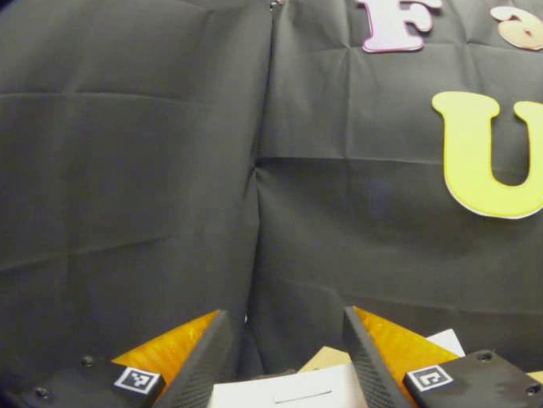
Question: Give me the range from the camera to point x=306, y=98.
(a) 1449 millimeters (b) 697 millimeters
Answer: b

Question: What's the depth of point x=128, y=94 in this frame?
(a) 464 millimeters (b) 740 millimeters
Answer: a

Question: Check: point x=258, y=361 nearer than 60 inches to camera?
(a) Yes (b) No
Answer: a

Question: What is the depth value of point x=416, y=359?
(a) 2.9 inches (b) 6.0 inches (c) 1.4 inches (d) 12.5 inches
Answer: a

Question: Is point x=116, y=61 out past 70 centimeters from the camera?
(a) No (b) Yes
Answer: a

